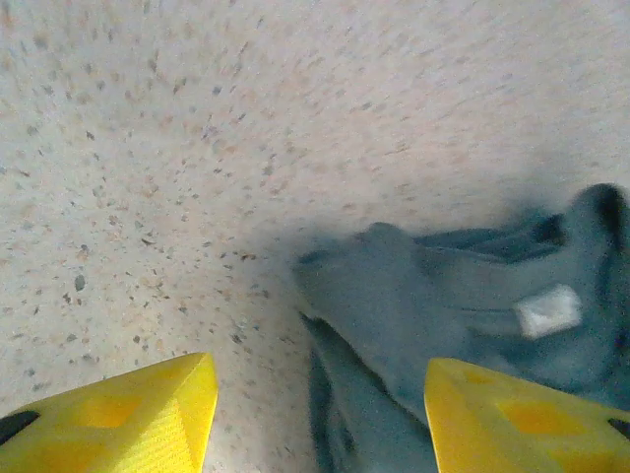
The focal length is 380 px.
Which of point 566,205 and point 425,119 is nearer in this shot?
point 425,119

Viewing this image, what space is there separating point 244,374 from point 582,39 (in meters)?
0.319

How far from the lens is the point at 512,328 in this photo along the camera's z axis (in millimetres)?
156

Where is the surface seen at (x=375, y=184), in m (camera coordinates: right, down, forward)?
(0.031, -0.026, 0.194)

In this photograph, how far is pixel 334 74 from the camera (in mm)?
183

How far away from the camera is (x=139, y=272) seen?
14.6 cm

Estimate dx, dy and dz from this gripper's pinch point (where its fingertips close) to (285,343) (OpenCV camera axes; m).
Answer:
(-0.014, 0.014, 0.080)

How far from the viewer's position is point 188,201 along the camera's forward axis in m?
0.154

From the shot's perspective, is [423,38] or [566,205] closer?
[423,38]

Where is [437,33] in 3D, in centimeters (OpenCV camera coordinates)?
(6.8, -11.2, 21.2)

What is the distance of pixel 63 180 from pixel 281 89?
9.5cm

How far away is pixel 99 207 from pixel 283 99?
0.089 metres

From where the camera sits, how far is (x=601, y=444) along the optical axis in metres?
0.057

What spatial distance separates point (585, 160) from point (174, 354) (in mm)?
300

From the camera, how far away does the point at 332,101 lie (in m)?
0.183

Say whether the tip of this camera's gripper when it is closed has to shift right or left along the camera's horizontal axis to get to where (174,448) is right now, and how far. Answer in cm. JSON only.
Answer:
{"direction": "left", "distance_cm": 2.7}

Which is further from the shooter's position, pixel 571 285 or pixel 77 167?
pixel 571 285

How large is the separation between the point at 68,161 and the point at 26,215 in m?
0.023

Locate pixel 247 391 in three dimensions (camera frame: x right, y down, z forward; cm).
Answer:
(-2.9, 6.7, 16.5)

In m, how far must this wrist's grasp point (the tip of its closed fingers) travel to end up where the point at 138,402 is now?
0.041

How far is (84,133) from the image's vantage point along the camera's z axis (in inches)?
5.41

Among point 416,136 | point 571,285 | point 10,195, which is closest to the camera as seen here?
point 10,195

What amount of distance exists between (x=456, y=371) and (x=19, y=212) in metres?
0.144

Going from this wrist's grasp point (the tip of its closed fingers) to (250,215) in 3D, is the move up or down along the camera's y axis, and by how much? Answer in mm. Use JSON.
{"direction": "up", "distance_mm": 43}

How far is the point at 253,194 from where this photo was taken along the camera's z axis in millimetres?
166

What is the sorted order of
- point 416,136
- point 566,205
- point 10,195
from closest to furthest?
point 10,195, point 416,136, point 566,205

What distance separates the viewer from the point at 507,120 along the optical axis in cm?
23.8
